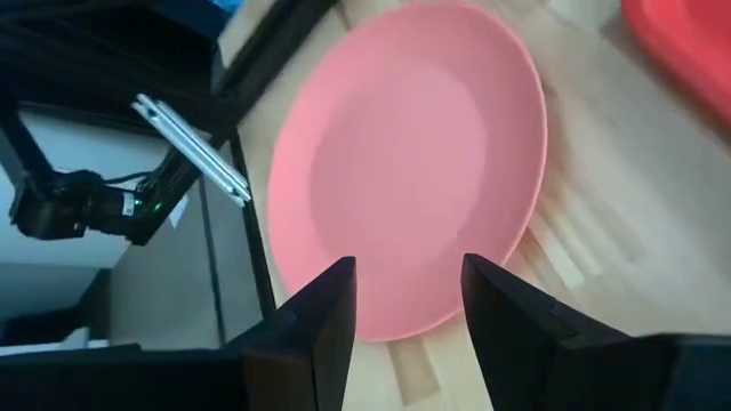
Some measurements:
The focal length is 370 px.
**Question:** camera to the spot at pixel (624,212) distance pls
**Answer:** roughly 18.0 cm

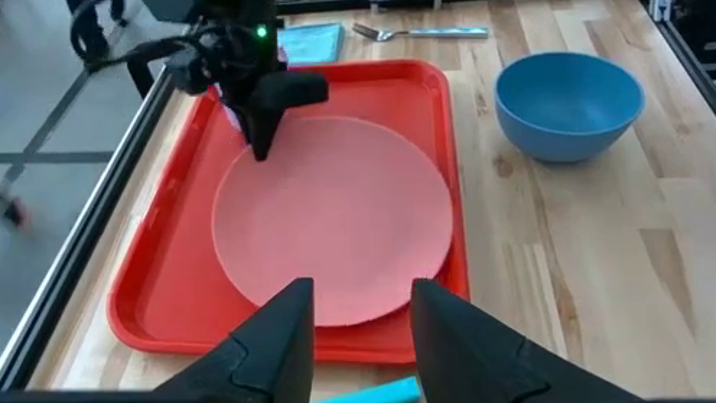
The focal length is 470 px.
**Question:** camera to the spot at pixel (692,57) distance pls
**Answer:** roughly 66.4 cm

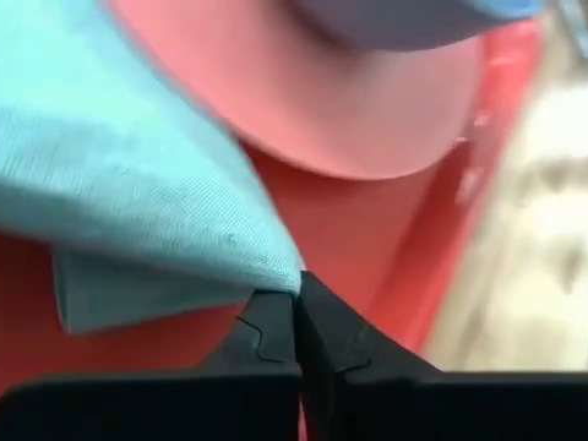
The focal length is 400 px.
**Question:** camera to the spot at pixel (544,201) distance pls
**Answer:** roughly 31.9 cm

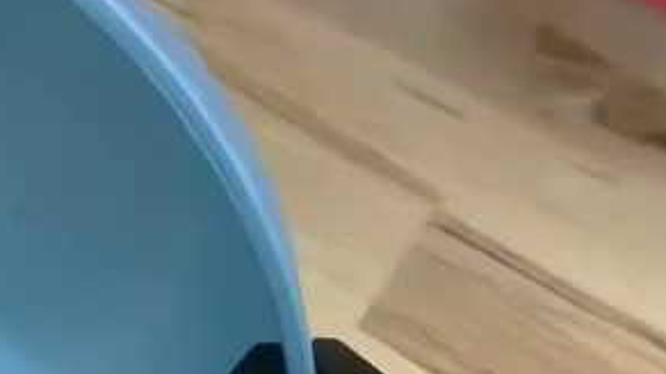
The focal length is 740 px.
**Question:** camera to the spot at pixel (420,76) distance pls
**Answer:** roughly 18.3 cm

